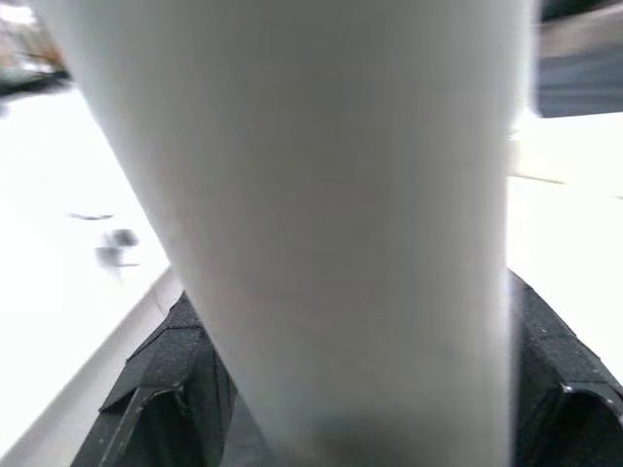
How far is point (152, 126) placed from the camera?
0.049m

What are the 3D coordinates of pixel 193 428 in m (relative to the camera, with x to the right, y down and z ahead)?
(-0.019, 0.032, 0.063)

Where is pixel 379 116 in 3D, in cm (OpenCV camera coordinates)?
(0.8, -1.2, 4.2)

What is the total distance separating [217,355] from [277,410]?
15 millimetres

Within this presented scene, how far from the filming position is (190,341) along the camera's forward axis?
6.5 centimetres

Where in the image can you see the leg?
(331,215)

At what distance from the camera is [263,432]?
0.065 meters

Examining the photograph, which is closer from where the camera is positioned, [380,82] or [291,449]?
[380,82]

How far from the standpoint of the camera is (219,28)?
0.131ft

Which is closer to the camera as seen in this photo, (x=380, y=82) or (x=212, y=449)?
(x=380, y=82)

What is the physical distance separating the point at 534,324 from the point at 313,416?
0.131 feet

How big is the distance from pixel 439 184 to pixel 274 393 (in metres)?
0.038

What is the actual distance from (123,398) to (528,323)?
0.215 ft

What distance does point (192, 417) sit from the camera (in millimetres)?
62

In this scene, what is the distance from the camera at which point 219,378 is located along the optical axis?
0.225 ft

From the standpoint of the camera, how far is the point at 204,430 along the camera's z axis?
6.5cm

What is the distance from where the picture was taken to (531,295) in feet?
0.230
